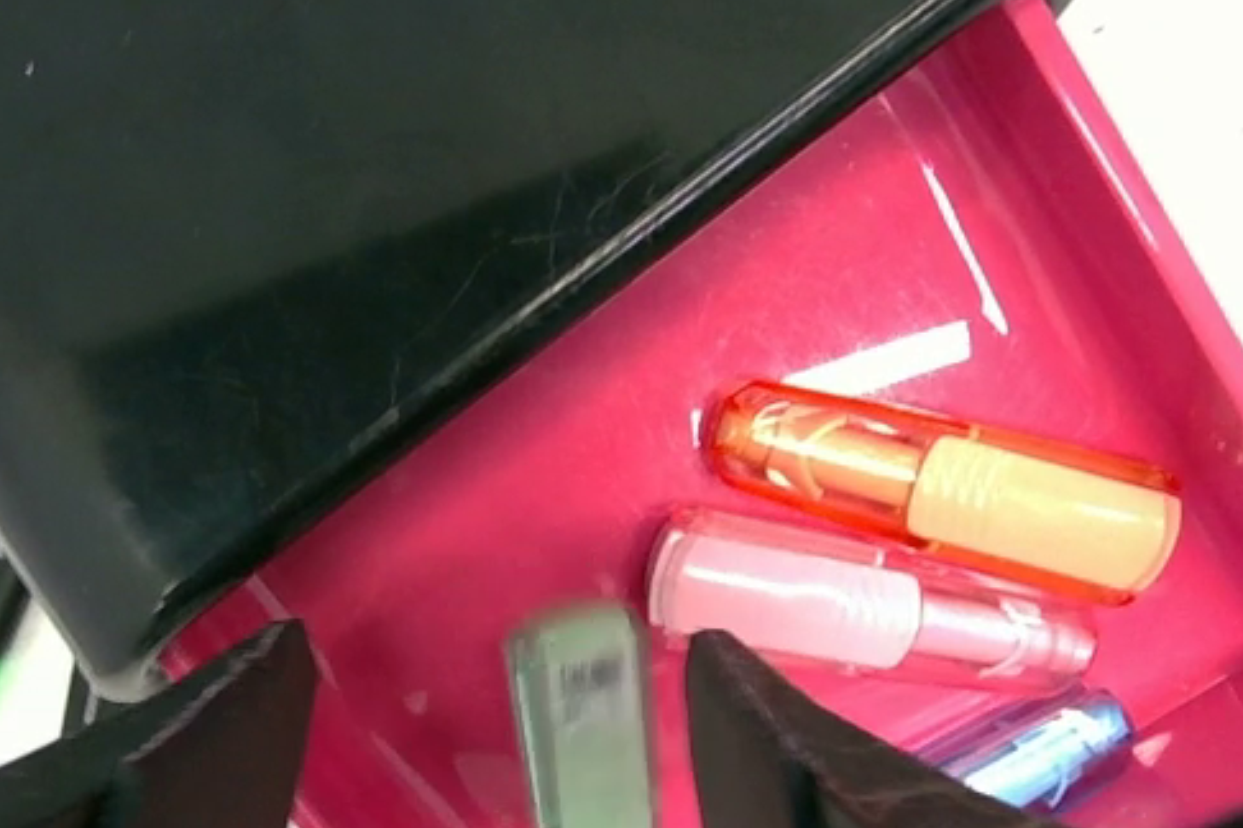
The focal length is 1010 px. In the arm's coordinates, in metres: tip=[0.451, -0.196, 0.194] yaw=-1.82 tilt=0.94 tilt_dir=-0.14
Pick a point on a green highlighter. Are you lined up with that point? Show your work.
Green highlighter: at (576, 660)
Spot straight below the gripper: (532, 636)
Gap right in the image ≈ 0.008 m
Gap up in the image ≈ -0.004 m
Image right, in the arm's axes = (cos(yaw), sin(yaw)) = (cos(-1.82), sin(-1.82)) = (-0.247, -0.969)
Image up, in the arm's axes = (-sin(yaw), cos(yaw)) = (0.969, -0.247)
Move = gap right × image right + gap up × image up = 0.008 × (-0.247, -0.969) + (-0.004) × (0.969, -0.247) = (-0.006, -0.007) m
Target = tip + move = (0.451, -0.196) + (-0.006, -0.007) = (0.445, -0.203) m
Length of the move = √((-0.006)² + (-0.007)²) = 0.009 m
Lined up (within 0.02 m)? 0.009 < 0.02, so yes
